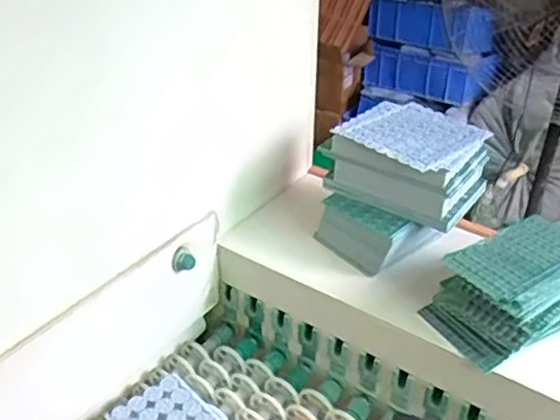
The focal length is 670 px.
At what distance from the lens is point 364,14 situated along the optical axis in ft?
9.268

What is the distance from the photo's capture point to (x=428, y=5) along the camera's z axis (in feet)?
8.467

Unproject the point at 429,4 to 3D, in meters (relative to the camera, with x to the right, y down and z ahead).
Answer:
(0.580, -0.796, 2.583)

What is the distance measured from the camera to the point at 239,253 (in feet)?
2.306

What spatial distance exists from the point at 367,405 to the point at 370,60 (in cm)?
229.1

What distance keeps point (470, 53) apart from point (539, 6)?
368 millimetres

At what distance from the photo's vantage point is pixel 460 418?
614mm

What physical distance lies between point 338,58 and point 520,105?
30.16 inches

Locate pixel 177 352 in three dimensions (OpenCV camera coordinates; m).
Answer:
(-0.111, 0.154, 0.728)

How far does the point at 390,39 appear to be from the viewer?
8.967 ft

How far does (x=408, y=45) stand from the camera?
268.6cm

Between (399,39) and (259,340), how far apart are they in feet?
7.198

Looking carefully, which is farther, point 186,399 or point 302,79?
point 302,79

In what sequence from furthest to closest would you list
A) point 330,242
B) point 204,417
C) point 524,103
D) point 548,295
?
point 524,103 → point 330,242 → point 204,417 → point 548,295

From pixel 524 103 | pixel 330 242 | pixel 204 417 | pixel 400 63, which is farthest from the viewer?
pixel 400 63

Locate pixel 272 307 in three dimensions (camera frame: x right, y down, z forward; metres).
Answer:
(-0.007, 0.103, 0.709)

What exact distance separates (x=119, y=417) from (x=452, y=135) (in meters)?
0.415

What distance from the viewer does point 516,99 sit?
251.5 centimetres

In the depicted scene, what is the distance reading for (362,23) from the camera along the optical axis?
282.0cm

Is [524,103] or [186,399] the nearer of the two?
[186,399]

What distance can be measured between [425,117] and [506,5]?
1.903 metres

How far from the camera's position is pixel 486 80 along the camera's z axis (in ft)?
8.288

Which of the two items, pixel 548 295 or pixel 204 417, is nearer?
pixel 548 295
